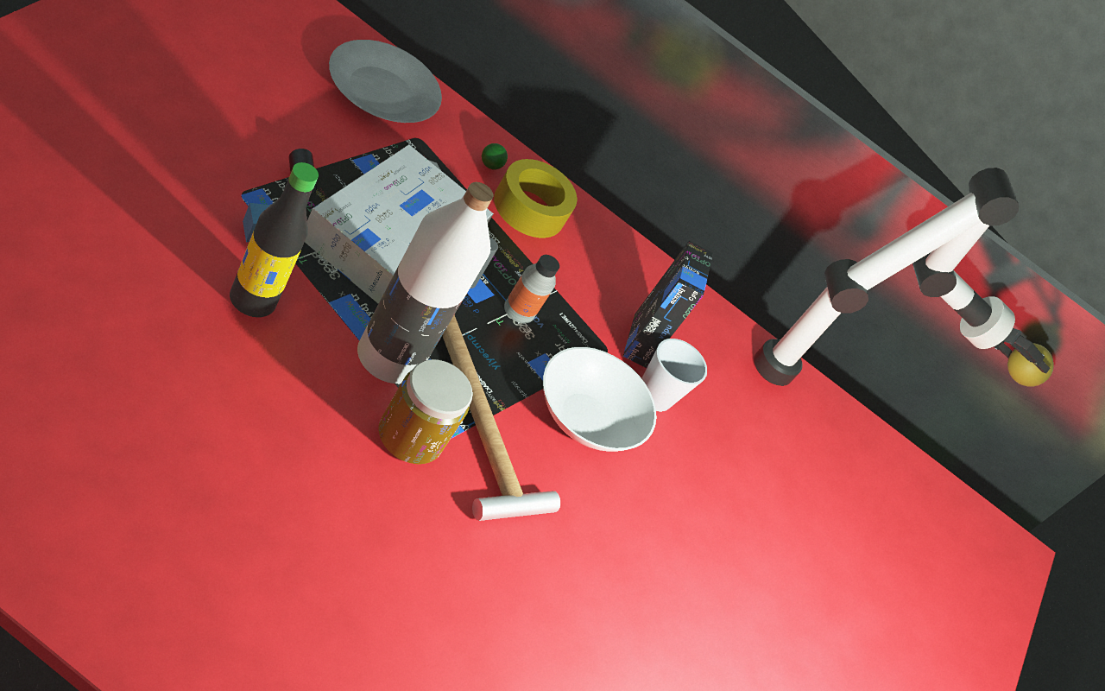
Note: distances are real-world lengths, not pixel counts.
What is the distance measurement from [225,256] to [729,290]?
920mm

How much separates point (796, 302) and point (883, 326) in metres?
0.149

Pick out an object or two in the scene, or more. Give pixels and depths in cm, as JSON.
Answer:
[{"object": "box", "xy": [668, 303], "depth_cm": 181.2}]

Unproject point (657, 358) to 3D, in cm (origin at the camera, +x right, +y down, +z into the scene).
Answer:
(14.2, 1.7, 180.5)

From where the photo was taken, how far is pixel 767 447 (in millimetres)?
1908

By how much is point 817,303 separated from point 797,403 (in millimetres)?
172

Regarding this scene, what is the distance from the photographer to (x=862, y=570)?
1837mm

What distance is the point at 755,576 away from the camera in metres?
1.746

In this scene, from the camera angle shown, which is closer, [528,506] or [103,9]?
[528,506]

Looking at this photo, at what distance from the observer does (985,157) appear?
163.98 inches

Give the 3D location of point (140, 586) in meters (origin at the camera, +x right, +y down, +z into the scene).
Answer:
(-0.426, 0.250, 1.375)

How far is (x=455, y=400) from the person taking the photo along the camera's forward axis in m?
1.563

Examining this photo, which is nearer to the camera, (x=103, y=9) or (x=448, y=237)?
(x=448, y=237)

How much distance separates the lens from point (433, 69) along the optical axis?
7.605 ft

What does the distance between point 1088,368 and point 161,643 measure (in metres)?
1.423

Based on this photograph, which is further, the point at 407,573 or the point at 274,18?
the point at 274,18

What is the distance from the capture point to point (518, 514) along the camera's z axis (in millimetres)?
1623

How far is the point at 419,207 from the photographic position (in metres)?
1.817
